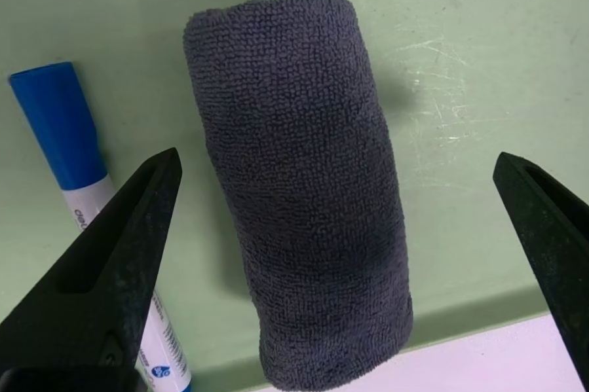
### The rolled dark grey towel is how far from the camera?
(A) 6.7 cm (B) 4.0 cm (C) 2.4 cm (D) 11.2 cm
(D) 11.2 cm

### How broad is the rolled dark grey towel?
(A) 5.1 cm (B) 11.4 cm (C) 7.6 cm
(A) 5.1 cm

